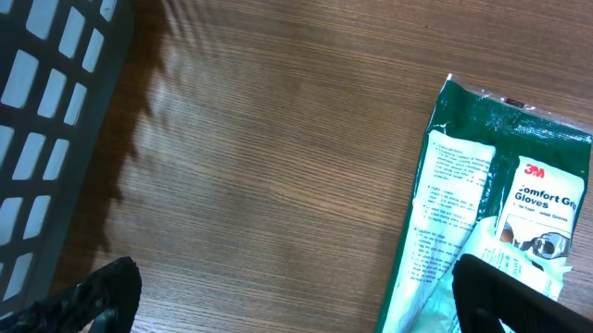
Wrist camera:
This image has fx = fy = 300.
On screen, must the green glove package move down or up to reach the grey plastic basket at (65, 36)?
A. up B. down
A
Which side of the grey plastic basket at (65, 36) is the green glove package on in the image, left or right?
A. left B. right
B
